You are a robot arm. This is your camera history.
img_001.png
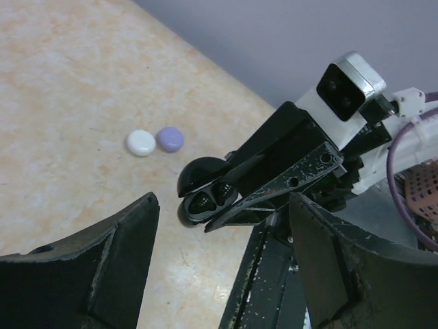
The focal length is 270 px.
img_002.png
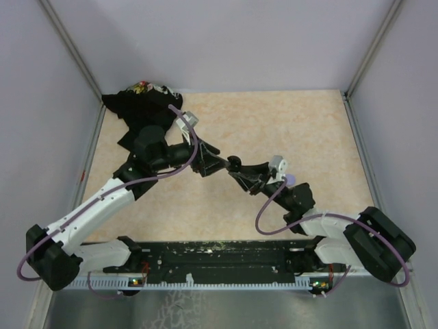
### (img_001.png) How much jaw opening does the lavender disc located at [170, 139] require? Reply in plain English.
Probably around 50 millimeters.

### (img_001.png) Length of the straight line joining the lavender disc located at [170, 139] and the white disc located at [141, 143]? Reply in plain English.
The distance is about 53 millimeters.

